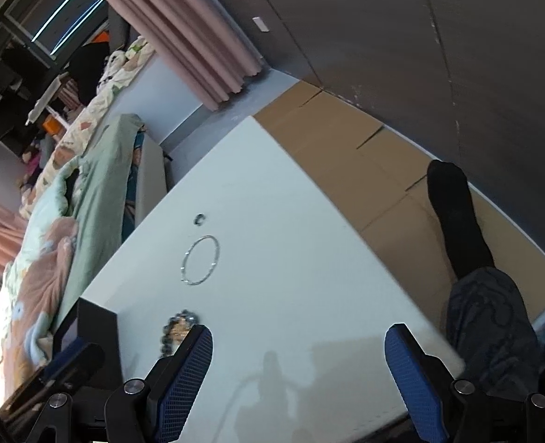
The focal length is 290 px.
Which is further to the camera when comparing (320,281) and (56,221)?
(56,221)

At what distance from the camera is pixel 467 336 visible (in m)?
0.29

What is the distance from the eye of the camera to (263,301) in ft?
0.65

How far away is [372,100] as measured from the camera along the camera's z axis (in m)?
0.81

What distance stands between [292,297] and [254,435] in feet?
0.31

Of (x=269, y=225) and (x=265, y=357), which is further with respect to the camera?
(x=269, y=225)

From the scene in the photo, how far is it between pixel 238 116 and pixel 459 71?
1248 mm

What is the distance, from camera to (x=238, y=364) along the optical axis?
18.2 centimetres

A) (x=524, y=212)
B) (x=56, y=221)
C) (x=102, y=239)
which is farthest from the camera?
(x=56, y=221)

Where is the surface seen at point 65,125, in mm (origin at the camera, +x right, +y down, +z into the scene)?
(-1348, -663, 1440)

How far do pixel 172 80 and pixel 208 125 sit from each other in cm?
37.3

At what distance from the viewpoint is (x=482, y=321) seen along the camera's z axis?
27.8 centimetres

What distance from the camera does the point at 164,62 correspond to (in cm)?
131.4

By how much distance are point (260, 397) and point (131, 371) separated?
176mm

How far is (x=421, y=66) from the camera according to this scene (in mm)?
466

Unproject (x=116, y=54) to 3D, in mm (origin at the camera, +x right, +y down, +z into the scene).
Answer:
(-1012, -1089, 1415)

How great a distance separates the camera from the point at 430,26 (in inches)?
13.87

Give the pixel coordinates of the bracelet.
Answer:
(175,330)
